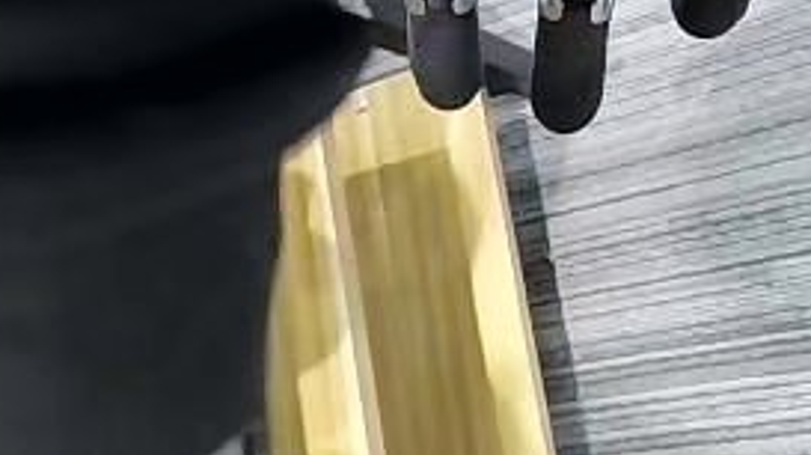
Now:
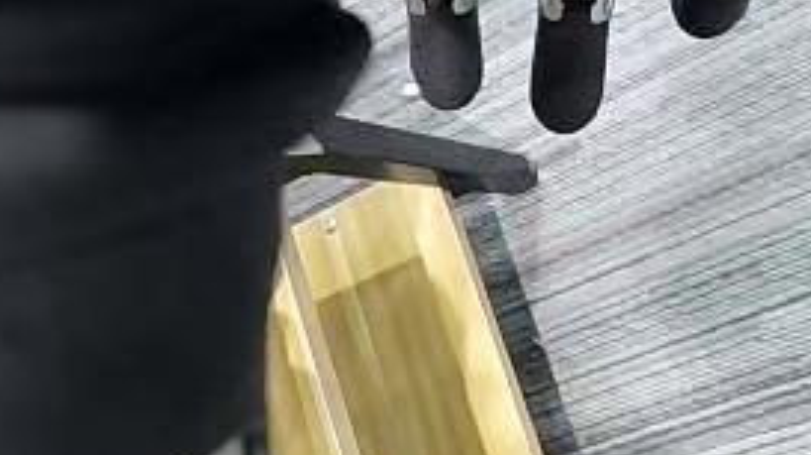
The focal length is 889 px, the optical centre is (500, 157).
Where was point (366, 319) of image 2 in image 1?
[386, 204]
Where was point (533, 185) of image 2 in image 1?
hidden
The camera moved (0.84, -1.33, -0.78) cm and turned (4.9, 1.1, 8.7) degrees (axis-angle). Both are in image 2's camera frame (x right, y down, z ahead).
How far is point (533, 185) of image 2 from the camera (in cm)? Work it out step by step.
Same point in image 1: hidden, so can't triangulate
Estimated depth ≈ 63.9 cm
